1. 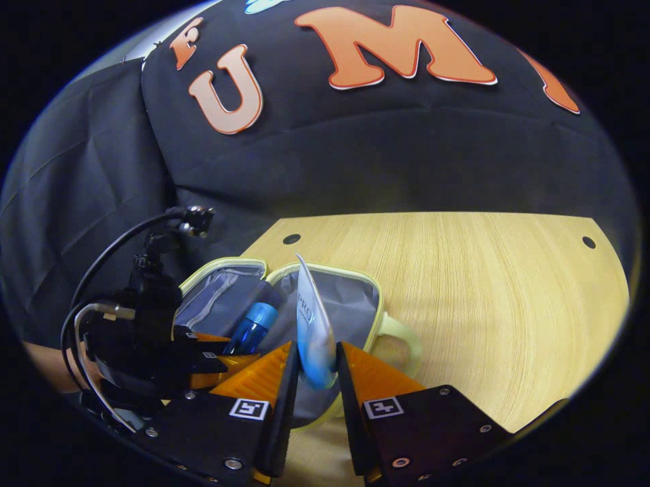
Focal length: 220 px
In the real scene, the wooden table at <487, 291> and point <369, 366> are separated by 297 mm, point to point.
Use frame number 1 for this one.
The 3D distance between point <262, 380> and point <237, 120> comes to 618 mm.
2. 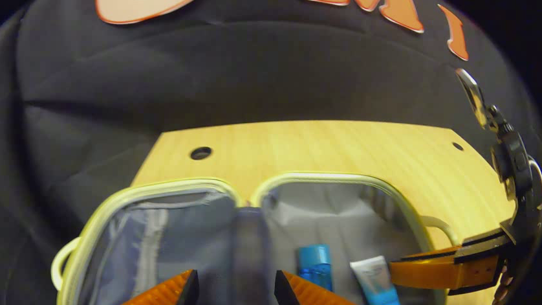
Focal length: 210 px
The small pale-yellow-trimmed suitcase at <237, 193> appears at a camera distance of 289 mm.
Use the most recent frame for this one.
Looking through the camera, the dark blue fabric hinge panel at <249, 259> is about 189 mm away.
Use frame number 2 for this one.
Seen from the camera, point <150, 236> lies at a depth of 248 mm.
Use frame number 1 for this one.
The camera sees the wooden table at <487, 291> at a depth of 276 mm.
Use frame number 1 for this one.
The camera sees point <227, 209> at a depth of 730 mm.
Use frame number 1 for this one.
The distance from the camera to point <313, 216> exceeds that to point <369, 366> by 544 mm.
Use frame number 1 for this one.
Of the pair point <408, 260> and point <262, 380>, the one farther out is point <408, 260>.
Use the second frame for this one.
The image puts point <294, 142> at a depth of 519 mm.
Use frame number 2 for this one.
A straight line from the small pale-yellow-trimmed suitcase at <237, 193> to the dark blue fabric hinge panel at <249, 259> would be 120 mm long.
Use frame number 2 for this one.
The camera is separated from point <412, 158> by 469 mm.
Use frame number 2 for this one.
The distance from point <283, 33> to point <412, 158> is 468 mm.
